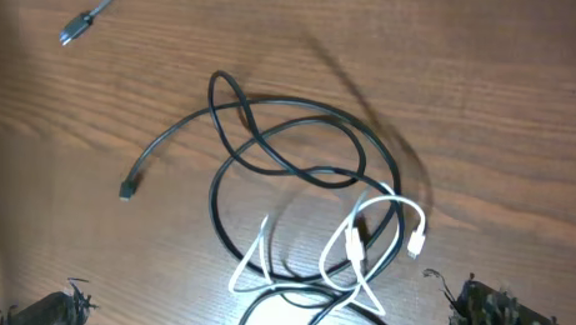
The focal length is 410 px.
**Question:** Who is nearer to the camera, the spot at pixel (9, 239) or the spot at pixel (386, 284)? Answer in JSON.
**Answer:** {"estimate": "spot at pixel (386, 284)"}

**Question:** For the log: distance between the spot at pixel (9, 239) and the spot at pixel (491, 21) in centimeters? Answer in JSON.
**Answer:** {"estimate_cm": 53}

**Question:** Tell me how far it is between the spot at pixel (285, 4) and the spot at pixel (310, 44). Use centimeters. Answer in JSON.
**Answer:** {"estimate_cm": 4}

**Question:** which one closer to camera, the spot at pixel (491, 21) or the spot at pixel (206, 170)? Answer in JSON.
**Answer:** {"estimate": "spot at pixel (491, 21)"}

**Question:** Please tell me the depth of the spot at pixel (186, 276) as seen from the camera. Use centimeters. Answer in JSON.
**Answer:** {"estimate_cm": 39}

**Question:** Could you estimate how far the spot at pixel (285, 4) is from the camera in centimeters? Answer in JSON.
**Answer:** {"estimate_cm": 37}

